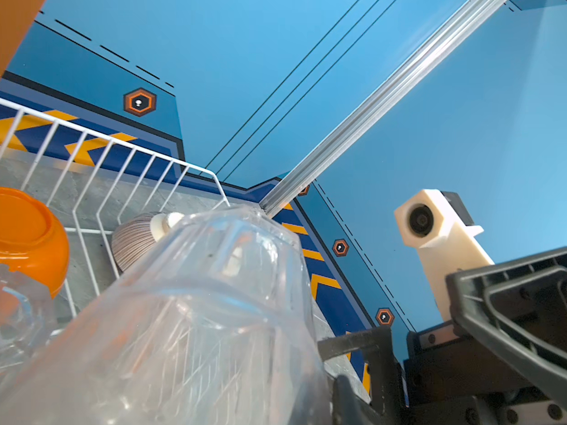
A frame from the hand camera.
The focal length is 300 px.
Tell me the distance from the viewpoint to point [105, 75]. Answer in inches.
About 16.9 in.
Say how far point [105, 75] is from point [15, 95]. Answer in inches.
Straight line: 3.7 in.
Estimate how far from the lens point [501, 327] is. Answer in inches.
3.7 in.
Estimate the camera's range to point [444, 137]. Answer in inches.
Looks like 26.9 in.
Give me the range from the camera to point [15, 95]. Answer in inches.
It's 15.8 in away.
whats closer to the camera point [382, 113] or point [91, 107]
That's point [91, 107].
Range to point [527, 376], in inches?
It's roughly 3.5 in from the lens.
